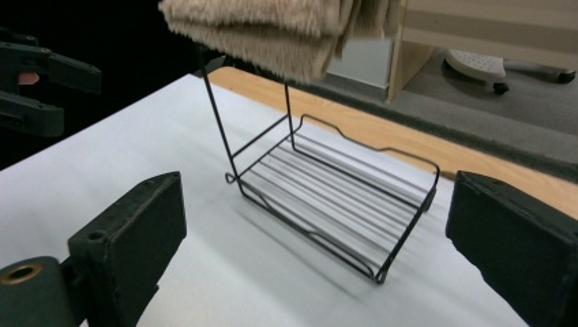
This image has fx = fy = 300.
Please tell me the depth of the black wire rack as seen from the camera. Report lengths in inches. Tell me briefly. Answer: The camera is 13.6 in from the black wire rack.
